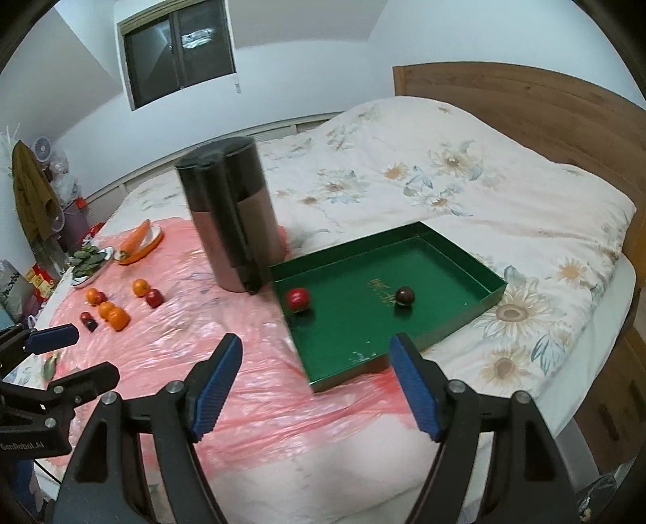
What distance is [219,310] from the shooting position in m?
0.364

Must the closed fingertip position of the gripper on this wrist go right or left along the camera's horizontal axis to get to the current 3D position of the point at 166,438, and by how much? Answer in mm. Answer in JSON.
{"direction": "left", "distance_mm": 43}

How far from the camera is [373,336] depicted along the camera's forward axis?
291 mm

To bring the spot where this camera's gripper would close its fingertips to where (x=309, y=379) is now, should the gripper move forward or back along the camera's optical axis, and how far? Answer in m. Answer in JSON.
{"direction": "forward", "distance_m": 0.104}

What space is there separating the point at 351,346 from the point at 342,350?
0.46 inches

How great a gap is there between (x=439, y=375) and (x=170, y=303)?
0.432 meters

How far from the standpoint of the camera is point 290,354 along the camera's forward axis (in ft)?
0.922

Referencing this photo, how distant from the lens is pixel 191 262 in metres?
0.479

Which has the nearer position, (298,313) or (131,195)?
(298,313)

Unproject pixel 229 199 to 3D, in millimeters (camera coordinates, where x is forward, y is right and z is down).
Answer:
(267, -100, -82)

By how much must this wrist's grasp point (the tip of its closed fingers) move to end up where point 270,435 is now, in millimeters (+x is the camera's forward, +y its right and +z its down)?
(67, -45, 120)

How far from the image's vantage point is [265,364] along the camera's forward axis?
0.880ft

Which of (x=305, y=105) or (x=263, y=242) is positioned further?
(x=305, y=105)

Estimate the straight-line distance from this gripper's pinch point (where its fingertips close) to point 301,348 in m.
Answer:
0.175

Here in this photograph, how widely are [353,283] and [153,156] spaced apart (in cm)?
212.3

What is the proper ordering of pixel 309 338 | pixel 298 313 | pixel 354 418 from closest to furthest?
pixel 354 418
pixel 309 338
pixel 298 313

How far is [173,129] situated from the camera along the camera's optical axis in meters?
1.536

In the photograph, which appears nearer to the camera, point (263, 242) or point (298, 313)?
point (298, 313)

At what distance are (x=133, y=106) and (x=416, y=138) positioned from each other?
2145mm

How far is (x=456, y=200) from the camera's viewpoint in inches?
20.32

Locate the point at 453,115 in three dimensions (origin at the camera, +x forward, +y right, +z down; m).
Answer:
(0.686, 0.508, -0.575)

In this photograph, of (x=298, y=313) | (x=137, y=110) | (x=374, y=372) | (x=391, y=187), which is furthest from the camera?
(x=137, y=110)

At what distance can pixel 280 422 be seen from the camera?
20.7 centimetres

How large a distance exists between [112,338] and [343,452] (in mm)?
427

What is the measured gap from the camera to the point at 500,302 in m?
0.293

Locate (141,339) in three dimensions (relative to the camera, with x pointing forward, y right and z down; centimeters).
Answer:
(32.1, -28.6, 11.3)

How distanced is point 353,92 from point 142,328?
2.233 metres
